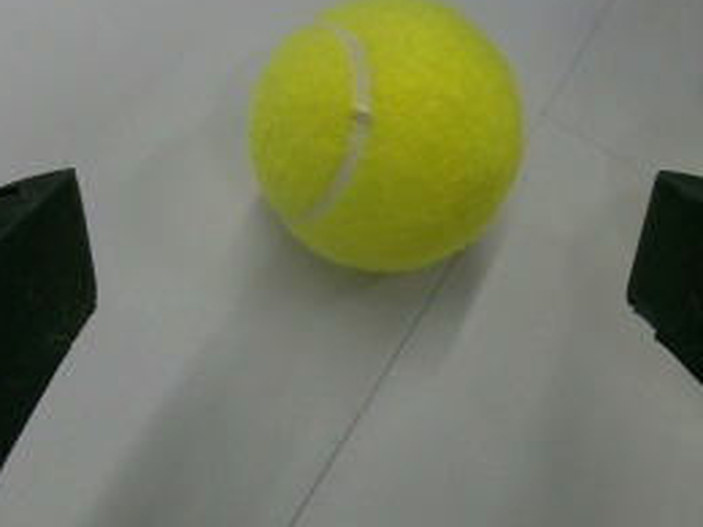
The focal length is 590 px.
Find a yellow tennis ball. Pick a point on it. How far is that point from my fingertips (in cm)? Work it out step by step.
Where the fingertips would meet: at (350, 220), depth: about 10.8 cm
Yellow tennis ball: at (385, 131), depth: about 11.5 cm
Ahead = object depth - fingertip depth = 11.5 - 10.8 = 0.7 cm
Right of the fingertips: about 0.7 cm
Down from the fingertips: about -1.8 cm
Total distance = sqrt(ahead^2 + right^2 + down^2) = sqrt(0.7^2 + 0.7^2 + (-1.8)^2) = 2.1 cm
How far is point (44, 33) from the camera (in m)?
0.187
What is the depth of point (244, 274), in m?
0.159
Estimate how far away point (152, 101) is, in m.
0.181
